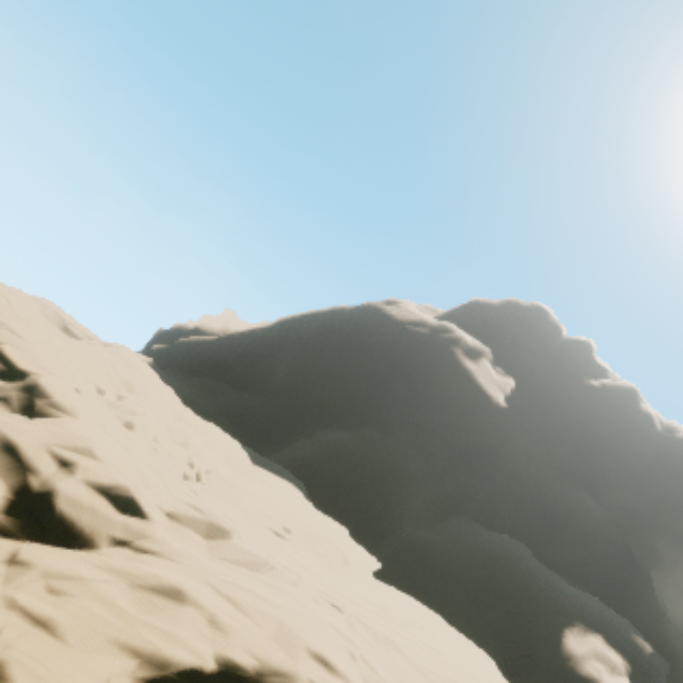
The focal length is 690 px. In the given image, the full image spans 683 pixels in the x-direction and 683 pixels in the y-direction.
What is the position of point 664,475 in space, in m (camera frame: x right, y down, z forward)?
(25.44, 10.58, 51.17)

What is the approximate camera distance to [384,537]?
37.8m

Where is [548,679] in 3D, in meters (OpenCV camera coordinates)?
(9.78, 15.91, 30.73)

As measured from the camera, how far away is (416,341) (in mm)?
47512

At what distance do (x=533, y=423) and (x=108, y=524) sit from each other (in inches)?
1698

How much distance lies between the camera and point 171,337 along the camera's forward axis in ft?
254

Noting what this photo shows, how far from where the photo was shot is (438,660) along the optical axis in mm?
14566

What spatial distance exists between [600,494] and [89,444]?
45779 mm

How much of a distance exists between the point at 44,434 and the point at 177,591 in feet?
12.9

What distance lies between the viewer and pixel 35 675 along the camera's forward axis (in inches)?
308

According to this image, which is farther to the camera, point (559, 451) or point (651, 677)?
point (559, 451)

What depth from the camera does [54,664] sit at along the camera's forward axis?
818 cm

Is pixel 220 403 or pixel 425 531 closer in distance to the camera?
pixel 425 531

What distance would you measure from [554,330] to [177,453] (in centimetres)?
5069

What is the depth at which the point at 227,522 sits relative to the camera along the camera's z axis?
582 inches

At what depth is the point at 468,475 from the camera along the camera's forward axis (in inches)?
1793

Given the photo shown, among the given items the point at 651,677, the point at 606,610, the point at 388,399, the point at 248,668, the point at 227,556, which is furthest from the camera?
the point at 388,399

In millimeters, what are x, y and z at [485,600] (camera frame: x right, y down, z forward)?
(7837, 13876, 35513)

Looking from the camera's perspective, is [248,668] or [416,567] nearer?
[248,668]

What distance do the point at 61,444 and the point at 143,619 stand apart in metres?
4.00

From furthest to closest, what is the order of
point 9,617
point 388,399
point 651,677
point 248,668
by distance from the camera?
1. point 388,399
2. point 651,677
3. point 248,668
4. point 9,617

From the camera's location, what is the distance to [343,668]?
10563 mm

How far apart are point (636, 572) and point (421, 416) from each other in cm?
1854
